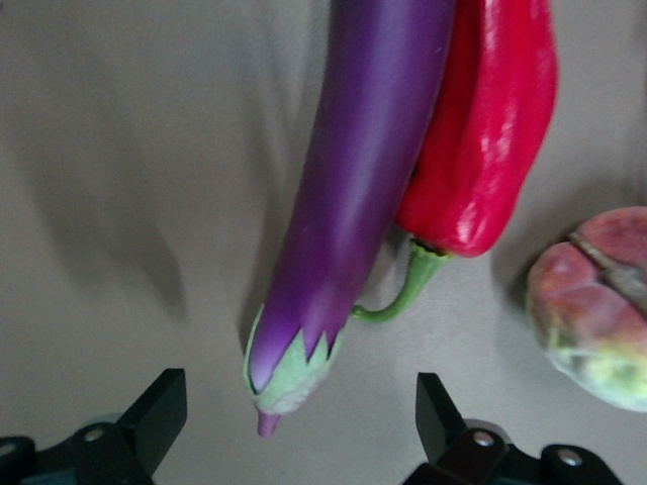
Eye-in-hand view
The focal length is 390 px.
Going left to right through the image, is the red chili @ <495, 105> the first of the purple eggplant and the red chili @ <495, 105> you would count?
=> No
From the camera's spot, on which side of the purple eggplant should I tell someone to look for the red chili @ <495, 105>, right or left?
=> Right
